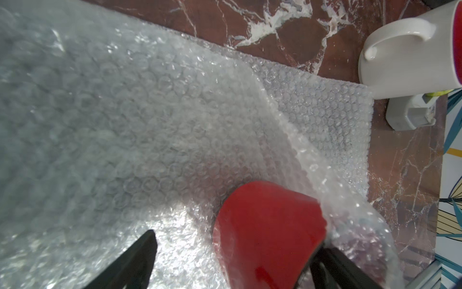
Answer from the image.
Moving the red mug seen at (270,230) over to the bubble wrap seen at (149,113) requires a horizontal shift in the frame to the left.
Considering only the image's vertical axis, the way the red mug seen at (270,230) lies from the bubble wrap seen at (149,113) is down.
